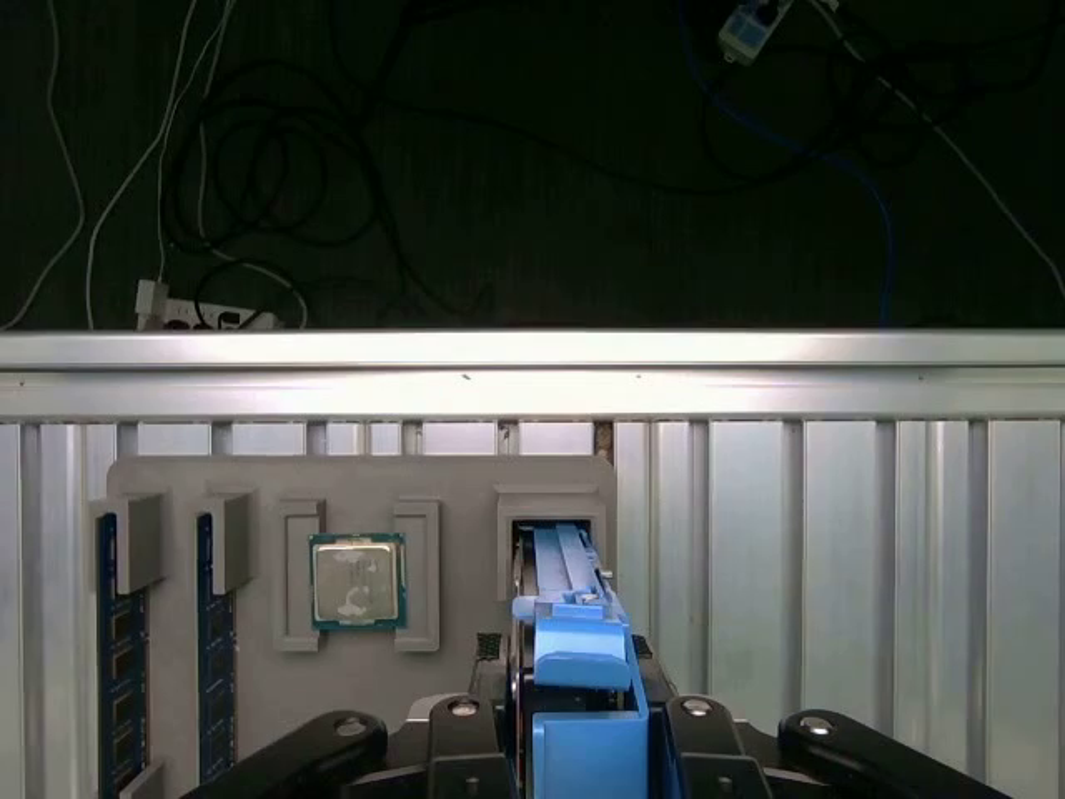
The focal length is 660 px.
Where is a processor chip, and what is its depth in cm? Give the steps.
Position in the image: (356, 570)
Opposite edges: (311, 582), (403, 579)
Apparent size = √((403 - 311)² + (582 - 579)²) = 92 px
Actual size ≈ 3.6 cm
Distance = focal length · actual size / apparent size = 660 · 3.6 / 92 = 25.8 cm
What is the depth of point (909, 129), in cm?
111.6
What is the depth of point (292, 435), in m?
0.273
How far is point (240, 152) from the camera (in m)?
1.113
